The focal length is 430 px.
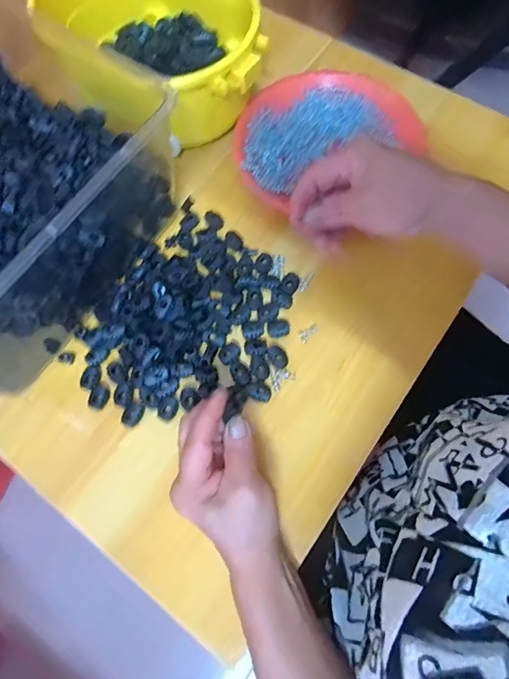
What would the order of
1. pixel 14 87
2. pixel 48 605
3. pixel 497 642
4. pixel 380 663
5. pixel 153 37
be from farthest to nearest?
pixel 48 605, pixel 153 37, pixel 14 87, pixel 380 663, pixel 497 642

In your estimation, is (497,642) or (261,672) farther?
(261,672)

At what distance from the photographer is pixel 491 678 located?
0.182 meters

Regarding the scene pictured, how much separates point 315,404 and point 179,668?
73.8 cm

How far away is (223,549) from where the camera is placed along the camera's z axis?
0.301m

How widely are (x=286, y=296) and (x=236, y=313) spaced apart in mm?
51

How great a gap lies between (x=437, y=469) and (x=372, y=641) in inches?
4.12

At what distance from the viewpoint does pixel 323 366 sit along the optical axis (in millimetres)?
401

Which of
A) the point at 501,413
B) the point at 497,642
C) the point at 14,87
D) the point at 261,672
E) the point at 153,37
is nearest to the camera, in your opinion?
the point at 497,642

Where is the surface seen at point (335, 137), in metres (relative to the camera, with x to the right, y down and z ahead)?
(0.089, -0.222, 0.467)

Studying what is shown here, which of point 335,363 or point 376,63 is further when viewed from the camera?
point 376,63

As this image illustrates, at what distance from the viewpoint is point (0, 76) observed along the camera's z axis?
0.433 m

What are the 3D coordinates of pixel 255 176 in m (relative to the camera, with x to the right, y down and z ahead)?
(0.001, -0.171, 0.446)

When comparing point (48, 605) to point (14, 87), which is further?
point (48, 605)

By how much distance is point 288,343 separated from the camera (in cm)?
40.4

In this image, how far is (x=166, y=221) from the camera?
17.77 inches

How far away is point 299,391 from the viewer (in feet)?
1.298

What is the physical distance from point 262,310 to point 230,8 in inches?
12.87

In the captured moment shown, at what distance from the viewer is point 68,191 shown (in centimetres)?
37.0

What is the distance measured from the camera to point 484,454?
25.0 centimetres

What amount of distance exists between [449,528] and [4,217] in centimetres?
39.7

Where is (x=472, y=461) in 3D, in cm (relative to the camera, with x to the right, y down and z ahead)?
(12.8, 7.1, 25.4)

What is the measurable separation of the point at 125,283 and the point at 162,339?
0.075m
